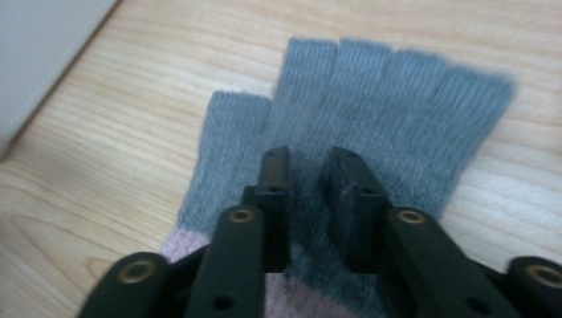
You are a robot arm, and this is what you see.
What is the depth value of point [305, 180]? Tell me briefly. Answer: Maybe 98 mm.
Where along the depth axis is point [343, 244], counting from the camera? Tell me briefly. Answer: Roughly 75 mm from the viewpoint.
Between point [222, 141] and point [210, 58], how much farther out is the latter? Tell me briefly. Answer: That's about 42 mm.
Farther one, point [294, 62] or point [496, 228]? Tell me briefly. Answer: Point [294, 62] is farther.
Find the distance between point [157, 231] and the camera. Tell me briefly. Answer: About 123 mm from the camera.
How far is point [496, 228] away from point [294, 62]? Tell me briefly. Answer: They're about 102 mm apart.
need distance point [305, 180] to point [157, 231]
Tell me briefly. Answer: I get 70 mm.
